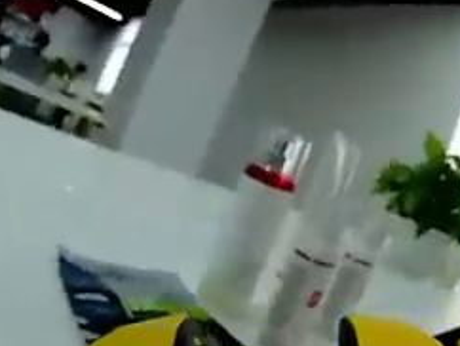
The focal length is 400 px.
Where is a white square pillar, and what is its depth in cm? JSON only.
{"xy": [206, 16], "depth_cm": 300.6}
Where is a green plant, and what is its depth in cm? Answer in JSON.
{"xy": [438, 194], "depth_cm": 98.6}
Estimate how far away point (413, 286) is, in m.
0.782
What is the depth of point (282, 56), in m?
3.980
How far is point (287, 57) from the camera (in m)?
3.917
